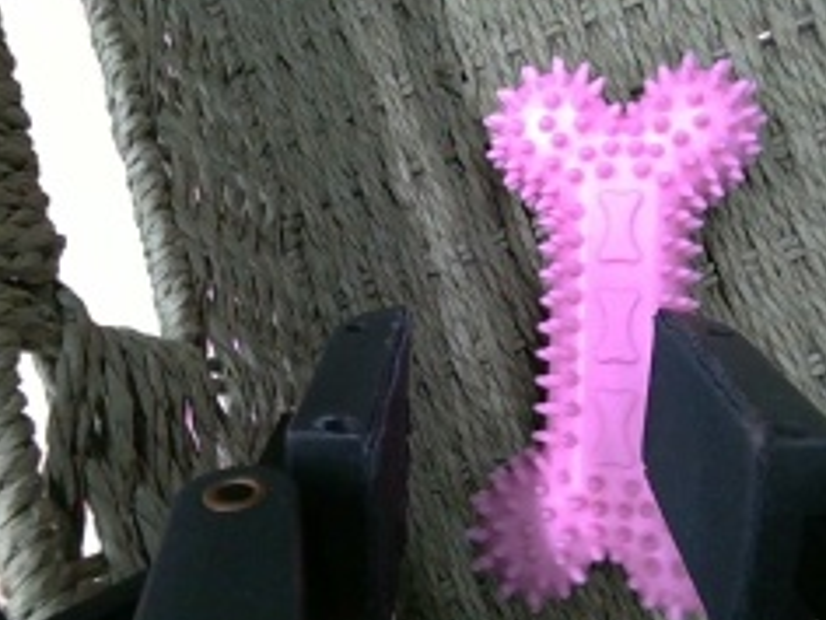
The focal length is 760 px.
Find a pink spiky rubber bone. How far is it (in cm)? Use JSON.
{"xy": [617, 169], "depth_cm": 16.2}
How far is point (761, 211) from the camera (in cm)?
17.9
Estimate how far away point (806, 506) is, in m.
0.069
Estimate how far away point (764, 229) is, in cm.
17.9
